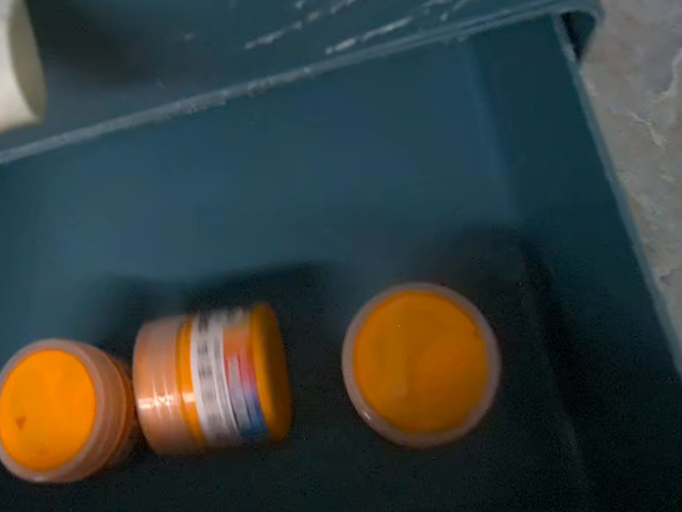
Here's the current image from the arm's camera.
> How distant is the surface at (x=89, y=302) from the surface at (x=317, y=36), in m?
0.101 metres
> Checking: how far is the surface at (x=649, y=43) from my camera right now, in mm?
275 millimetres
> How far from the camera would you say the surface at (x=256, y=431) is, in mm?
137 millimetres
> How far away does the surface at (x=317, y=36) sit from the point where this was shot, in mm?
102 millimetres
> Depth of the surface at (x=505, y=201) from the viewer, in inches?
6.3 inches
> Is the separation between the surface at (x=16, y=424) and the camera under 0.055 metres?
no
